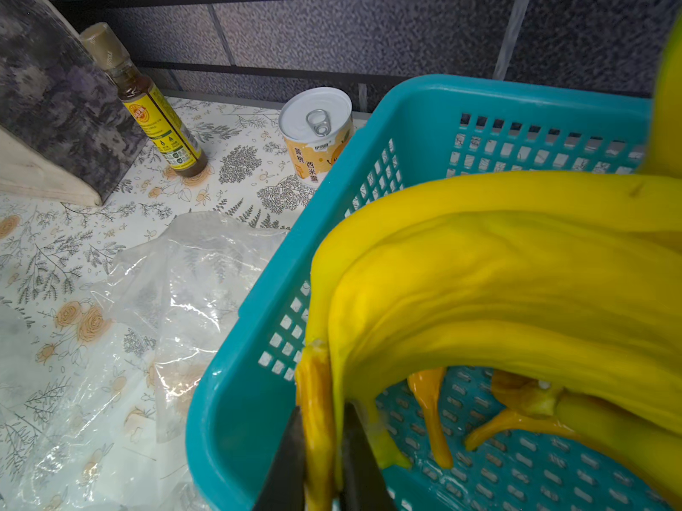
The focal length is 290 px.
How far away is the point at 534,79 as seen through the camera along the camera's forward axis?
0.312 metres

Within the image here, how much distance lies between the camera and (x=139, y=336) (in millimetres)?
263

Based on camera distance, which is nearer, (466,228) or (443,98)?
(466,228)

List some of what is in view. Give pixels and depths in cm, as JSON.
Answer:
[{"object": "basket", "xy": [232, 420], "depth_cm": 12.9}]

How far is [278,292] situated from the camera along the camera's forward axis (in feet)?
0.490

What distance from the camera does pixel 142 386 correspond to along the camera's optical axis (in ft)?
0.785

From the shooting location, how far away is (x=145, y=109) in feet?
0.954

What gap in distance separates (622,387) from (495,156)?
157 mm

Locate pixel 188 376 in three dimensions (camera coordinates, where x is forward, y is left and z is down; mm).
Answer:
(238, 134, 99)

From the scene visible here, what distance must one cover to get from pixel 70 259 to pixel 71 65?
225 mm

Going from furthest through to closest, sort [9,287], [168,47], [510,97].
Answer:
[168,47], [9,287], [510,97]

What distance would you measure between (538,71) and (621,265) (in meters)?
0.291

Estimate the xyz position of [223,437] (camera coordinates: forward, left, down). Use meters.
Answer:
(0.123, 0.053, 0.076)

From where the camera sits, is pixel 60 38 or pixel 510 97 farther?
pixel 60 38

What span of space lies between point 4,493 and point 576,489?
0.417 m

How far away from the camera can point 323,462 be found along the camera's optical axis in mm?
66

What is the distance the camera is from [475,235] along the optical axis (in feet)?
0.349

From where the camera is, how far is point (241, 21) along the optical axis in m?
0.375
